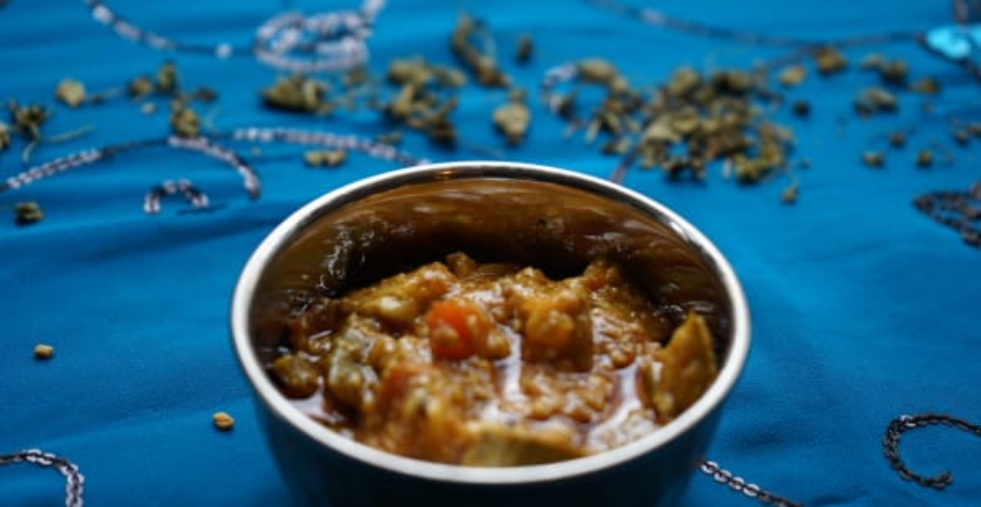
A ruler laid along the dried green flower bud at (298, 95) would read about two centimetres.
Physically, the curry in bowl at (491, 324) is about ten centimetres in length.
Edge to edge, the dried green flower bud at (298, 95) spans one centimetre.
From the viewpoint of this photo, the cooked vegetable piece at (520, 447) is twenty-six centimetres away.
